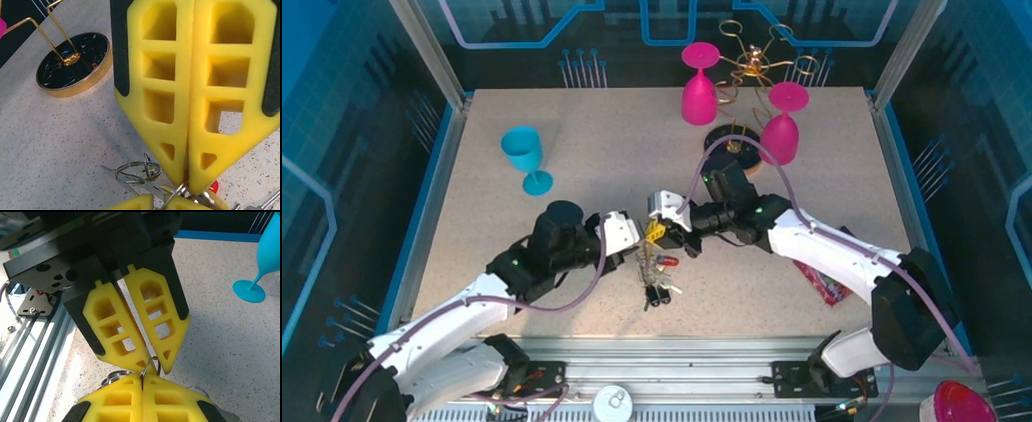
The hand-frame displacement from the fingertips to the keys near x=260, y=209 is 100 mm to the right, 113 mm down and 104 mm forward.
